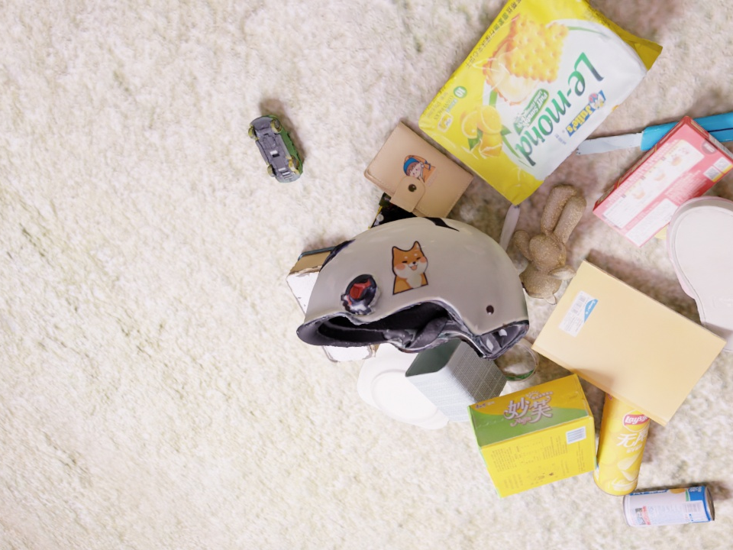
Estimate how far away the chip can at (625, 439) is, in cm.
102.6
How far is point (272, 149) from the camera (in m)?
0.883
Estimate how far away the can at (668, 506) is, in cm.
110.9
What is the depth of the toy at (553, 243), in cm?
88.2
